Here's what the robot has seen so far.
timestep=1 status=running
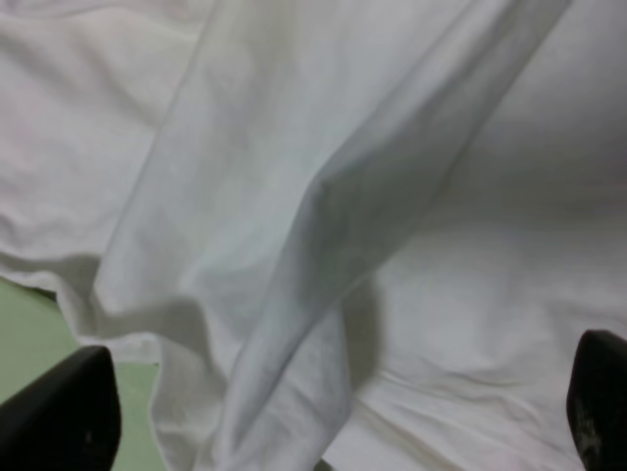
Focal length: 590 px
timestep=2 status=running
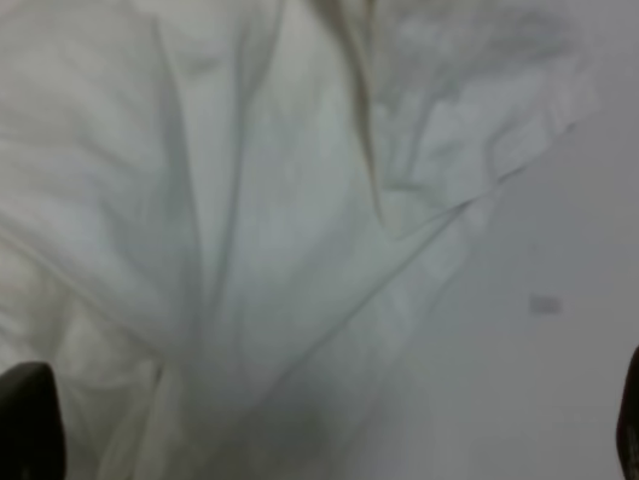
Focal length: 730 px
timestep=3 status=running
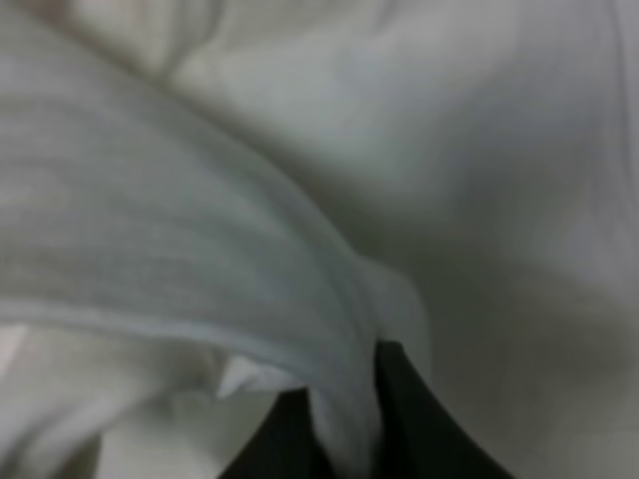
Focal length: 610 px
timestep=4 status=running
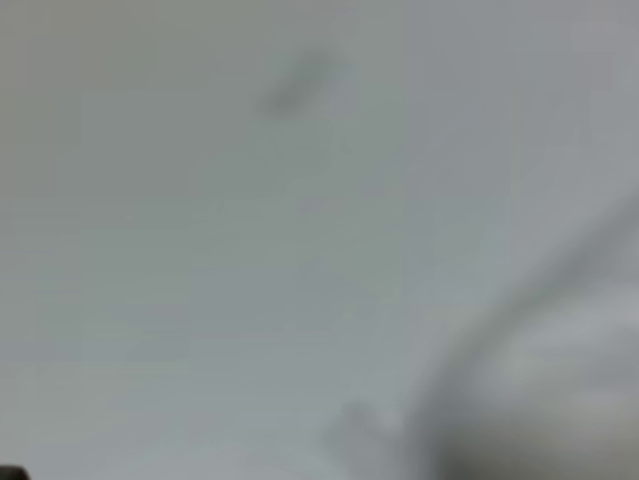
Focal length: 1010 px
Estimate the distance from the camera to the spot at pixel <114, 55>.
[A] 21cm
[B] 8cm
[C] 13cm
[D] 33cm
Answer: D
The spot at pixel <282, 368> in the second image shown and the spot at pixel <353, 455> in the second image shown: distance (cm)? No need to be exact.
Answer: 5cm.
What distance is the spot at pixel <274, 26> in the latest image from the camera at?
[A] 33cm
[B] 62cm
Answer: A
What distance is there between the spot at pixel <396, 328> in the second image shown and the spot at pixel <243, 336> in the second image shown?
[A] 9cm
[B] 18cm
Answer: A
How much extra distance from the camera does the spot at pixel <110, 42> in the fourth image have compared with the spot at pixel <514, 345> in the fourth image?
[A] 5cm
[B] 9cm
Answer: A
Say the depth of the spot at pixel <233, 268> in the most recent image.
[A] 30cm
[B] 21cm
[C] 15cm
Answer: A
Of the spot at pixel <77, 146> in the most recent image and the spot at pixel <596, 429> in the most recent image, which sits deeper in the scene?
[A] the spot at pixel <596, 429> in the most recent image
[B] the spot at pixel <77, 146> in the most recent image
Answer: B
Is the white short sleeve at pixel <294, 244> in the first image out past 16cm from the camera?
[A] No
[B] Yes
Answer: B
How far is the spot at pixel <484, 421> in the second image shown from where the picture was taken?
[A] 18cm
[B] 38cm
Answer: B
